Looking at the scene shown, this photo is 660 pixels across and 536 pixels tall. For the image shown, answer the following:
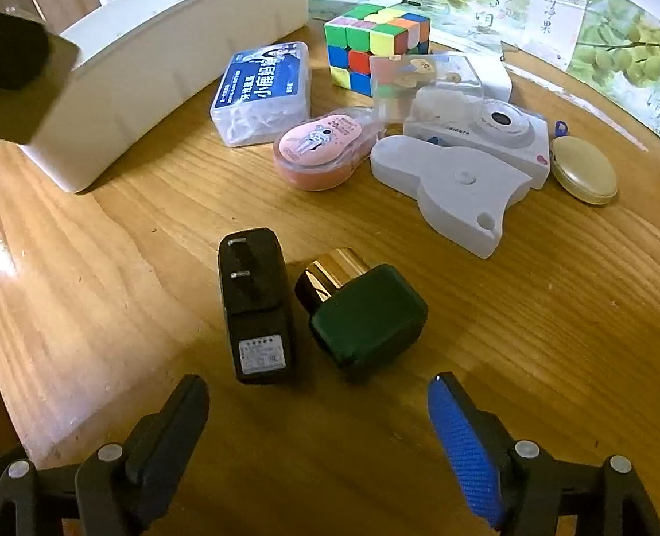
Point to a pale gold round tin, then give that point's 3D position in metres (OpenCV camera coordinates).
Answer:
(584, 169), at (0.157, -0.062, 0.171)

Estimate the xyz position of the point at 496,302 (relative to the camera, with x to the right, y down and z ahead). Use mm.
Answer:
(78, 15, 153)

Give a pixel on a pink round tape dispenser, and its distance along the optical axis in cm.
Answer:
(321, 155), 18.3 cm

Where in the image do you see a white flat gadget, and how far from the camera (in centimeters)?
(453, 195), 16.2 centimeters

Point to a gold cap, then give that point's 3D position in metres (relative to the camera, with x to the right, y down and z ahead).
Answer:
(334, 272), at (0.002, 0.002, 0.131)

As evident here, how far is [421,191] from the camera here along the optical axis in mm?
170

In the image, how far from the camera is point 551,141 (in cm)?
18.6

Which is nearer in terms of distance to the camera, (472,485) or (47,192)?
(472,485)

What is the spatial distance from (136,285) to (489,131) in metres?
0.215

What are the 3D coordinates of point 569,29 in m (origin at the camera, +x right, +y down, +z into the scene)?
(0.246, -0.248, 0.239)

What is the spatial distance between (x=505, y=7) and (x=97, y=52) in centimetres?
38.2

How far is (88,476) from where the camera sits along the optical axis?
0.054 meters

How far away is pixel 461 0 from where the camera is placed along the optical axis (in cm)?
29.7

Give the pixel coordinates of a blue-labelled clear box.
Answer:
[263,92]

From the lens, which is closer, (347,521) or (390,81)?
(347,521)

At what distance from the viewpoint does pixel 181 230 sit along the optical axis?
0.189 meters

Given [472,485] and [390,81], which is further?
[390,81]

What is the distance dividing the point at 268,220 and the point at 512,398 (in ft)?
0.487

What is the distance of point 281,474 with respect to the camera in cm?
12.5

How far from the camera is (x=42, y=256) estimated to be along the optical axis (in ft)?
0.642

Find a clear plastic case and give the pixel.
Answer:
(424,92)

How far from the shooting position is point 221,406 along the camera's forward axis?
141 millimetres

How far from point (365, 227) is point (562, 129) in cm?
17.2
